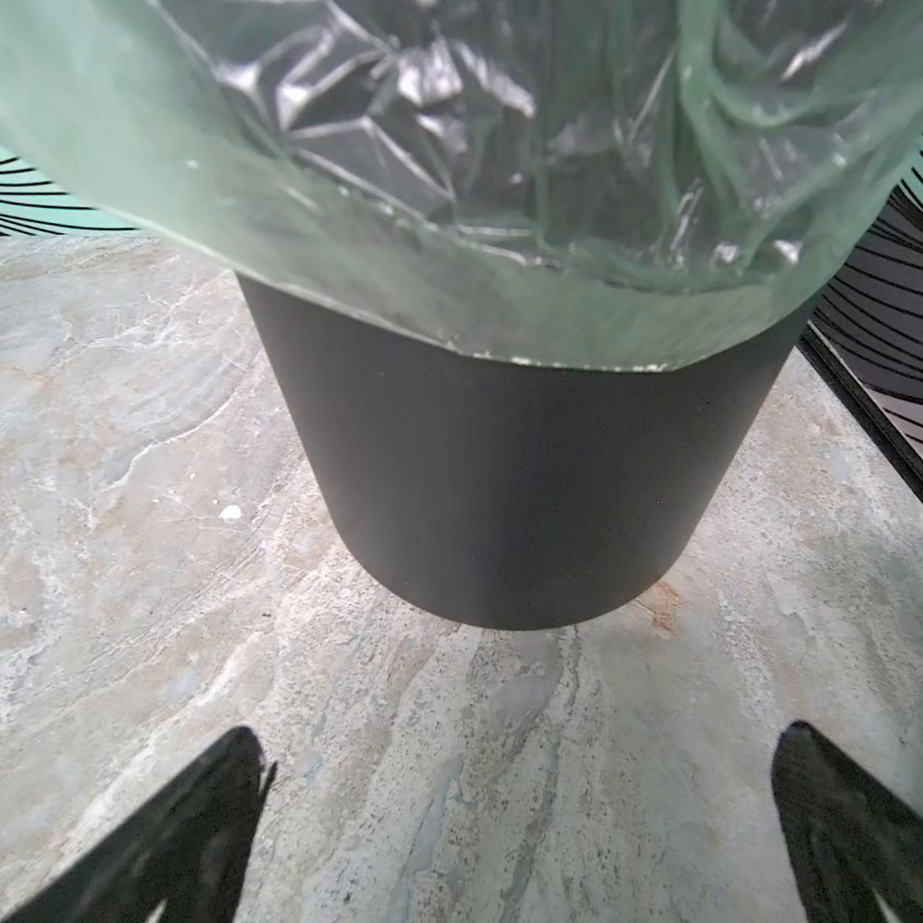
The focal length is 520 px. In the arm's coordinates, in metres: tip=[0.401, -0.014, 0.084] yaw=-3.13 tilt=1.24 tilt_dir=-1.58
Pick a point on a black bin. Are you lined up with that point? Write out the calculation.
Black bin: at (497, 478)
Where the gripper would land if lowered straight down: (490, 846)
Error right in the picture: about -0.004 m
Error up in the picture: about 0.061 m
Picture right, in the arm's axes = (cos(yaw), sin(yaw)) = (cos(-3.13), sin(-3.13)) = (-1.000, -0.012)
Picture up, in the arm's axes = (-sin(yaw), cos(yaw)) = (0.012, -1.000)
Move = error right * picture right + error up * picture up = -0.004 * (-1.000, -0.012) + 0.061 * (0.012, -1.000) = (0.005, -0.061) m
New position = tip + move = (0.401, -0.014) + (0.005, -0.061) = (0.406, -0.075) m
Distance to move = sqrt(0.005^2 + (-0.061)^2) = 0.061 m
Lined up (within 0.02 m)? 0.061 >= 0.02, so no
